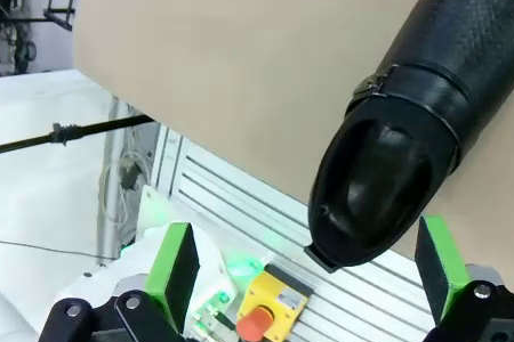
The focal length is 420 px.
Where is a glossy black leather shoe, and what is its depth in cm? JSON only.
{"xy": [464, 48], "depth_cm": 22.4}
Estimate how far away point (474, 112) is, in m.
0.224
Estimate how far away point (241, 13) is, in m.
0.362
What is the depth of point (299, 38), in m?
0.340
